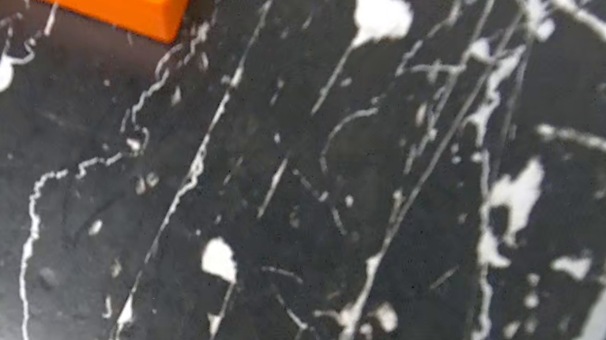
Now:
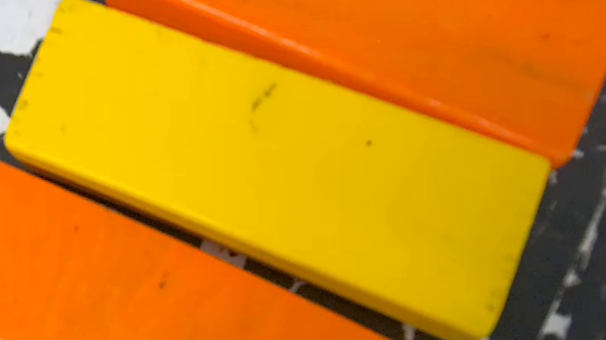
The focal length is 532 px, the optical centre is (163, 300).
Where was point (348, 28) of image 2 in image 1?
out of view
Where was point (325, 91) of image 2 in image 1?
out of view
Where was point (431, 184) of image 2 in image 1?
out of view
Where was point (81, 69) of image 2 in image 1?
out of view
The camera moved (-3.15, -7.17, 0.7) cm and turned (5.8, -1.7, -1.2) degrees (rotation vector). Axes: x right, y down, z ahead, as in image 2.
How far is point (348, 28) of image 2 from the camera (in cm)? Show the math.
Match in image 1: out of view, so can't triangulate
Depth ≈ 9.5 cm
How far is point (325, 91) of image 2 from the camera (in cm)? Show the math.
Match in image 1: out of view, so can't triangulate
Depth ≈ 9.3 cm
